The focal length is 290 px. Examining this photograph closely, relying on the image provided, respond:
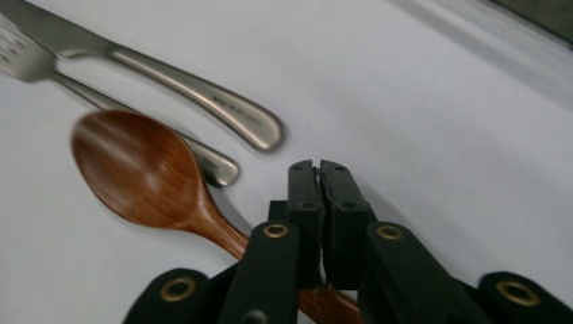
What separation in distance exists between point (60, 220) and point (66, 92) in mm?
73

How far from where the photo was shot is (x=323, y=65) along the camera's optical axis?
0.148 m

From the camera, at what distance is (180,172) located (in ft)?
0.350

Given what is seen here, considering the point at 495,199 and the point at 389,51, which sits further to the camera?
the point at 389,51

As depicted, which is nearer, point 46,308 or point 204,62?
point 46,308

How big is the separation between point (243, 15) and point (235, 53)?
2.8 centimetres

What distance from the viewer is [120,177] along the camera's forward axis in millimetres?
109

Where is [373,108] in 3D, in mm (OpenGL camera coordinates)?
(40, 25, -135)

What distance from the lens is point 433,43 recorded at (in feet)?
0.477

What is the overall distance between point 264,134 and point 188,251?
2.34 inches

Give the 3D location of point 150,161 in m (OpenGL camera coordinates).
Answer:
(-0.050, 0.000, -0.109)

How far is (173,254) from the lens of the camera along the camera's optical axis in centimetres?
11.9

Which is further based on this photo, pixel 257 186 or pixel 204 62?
pixel 204 62

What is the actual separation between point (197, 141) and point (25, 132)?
0.096 meters

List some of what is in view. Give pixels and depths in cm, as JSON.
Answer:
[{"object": "steel knife", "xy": [196, 95], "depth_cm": 14.7}, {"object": "fork", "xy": [26, 61], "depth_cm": 16.9}, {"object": "wooden spoon", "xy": [138, 168], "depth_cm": 10.9}]

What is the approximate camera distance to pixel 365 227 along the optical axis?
7.1 cm

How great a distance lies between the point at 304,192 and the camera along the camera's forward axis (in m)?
0.081

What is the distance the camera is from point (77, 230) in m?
0.128
